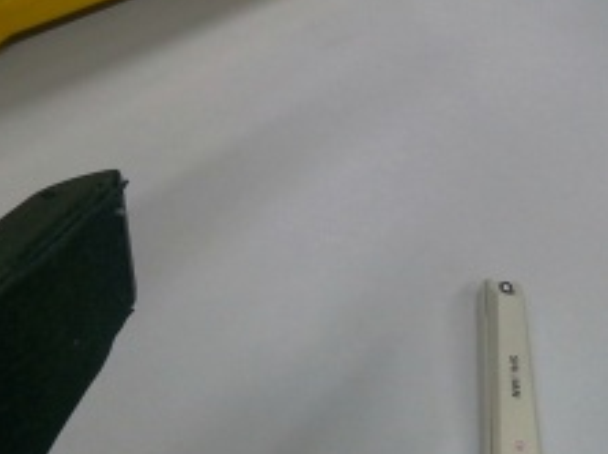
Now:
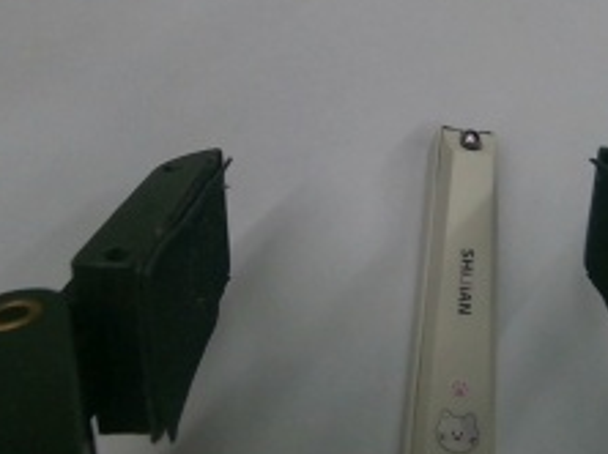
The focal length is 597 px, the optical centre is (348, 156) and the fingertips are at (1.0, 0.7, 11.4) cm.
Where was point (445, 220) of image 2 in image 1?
[494, 343]
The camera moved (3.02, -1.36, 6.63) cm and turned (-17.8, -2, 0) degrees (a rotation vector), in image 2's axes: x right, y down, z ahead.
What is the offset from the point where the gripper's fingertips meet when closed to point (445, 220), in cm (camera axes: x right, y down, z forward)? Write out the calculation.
Match in image 1: (494, 343)
Lens distortion: small
Corrected for the turn = (494, 343) rotated by (17.8, 2, 0) degrees = (509, 153)
Parallax in y = 153 - 220 = -67 px
Pixels from centre = 153 - 156 = -3 px
Depth = (focal length * move down - pixels from centre * move ahead) / parallax = (597 * (-1.36) - (-3) * 6.63) / (-67) = (-811.92 - (-19.89)) / (-67) = -792.03 / (-67) = 11.8 cm
Right of the camera = (x - centre x) * depth / focal length = (445 - 348) * 11.8 / 597 = 1.9 cm
Down from the camera = (y - centre y) * depth / focal length = (220 - 156) * 11.8 / 597 = 1.3 cm
Offset = (right, down, depth) - fingertips = (1.9, 1.3, 11.8) - (1.0, 0.7, 11.4) = (0.9, 0.6, 0.4) cm
Between the fingers? yes
